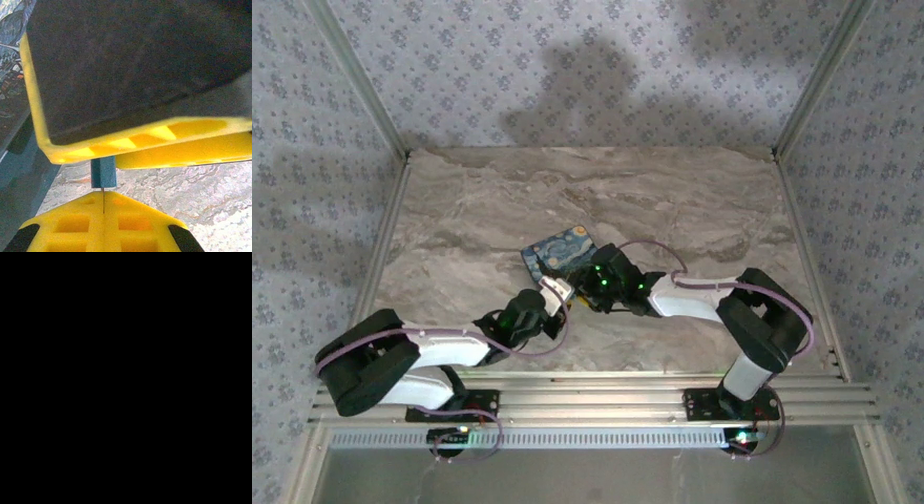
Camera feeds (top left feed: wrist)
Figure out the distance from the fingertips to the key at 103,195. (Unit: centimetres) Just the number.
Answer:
1.1
